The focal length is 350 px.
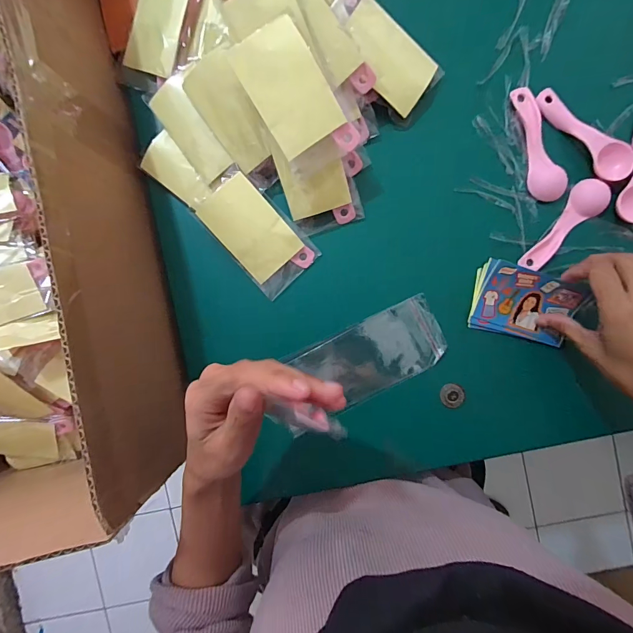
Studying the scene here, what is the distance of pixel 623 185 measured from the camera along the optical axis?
334 millimetres

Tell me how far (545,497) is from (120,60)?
4.702ft

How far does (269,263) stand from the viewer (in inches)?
13.74

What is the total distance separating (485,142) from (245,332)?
1.003 ft

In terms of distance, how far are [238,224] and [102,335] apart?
154 millimetres

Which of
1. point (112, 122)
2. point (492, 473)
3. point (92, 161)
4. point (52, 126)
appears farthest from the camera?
point (492, 473)

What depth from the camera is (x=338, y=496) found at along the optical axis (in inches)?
14.36

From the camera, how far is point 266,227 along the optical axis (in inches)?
13.41

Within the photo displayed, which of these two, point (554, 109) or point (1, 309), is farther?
point (1, 309)

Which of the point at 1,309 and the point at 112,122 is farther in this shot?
the point at 1,309

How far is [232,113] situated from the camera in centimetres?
31.3

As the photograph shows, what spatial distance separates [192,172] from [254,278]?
119 millimetres

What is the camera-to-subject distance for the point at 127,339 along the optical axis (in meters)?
0.288

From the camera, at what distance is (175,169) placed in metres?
0.344

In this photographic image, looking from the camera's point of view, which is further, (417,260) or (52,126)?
(417,260)

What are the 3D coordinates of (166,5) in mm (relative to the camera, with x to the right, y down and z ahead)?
(-142, -295, 333)

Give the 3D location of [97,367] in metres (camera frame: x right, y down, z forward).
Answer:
(-0.154, 0.036, 0.246)

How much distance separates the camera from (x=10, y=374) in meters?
0.403

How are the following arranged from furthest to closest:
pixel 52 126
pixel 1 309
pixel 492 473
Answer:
pixel 492 473 > pixel 1 309 > pixel 52 126

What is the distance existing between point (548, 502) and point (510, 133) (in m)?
1.181

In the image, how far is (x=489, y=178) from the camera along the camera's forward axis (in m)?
0.349

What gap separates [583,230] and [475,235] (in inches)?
4.05

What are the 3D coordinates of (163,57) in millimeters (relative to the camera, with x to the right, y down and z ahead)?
(-148, -250, 339)
